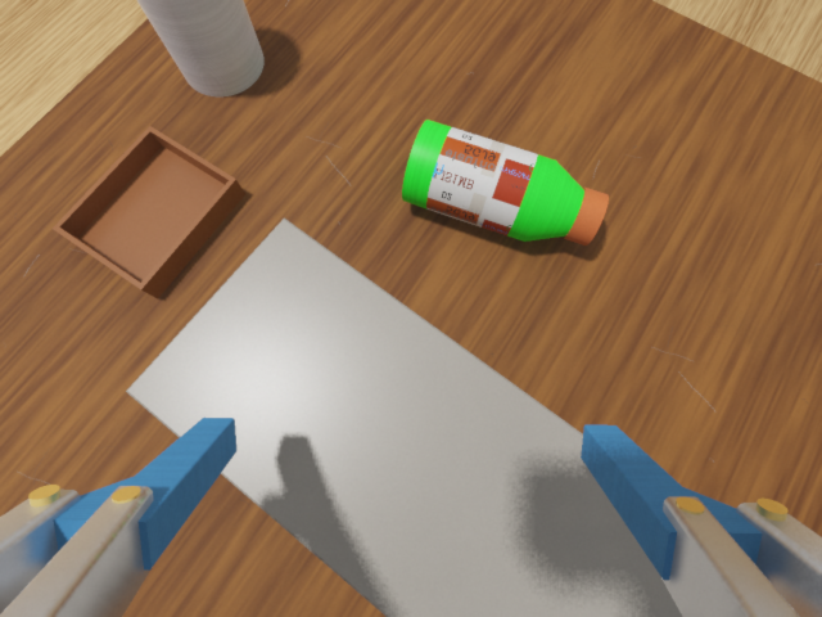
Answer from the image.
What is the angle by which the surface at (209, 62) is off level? 90°
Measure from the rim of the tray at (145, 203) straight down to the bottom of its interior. 14 millimetres
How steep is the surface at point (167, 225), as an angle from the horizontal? 0°
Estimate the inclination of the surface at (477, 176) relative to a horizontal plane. 27°
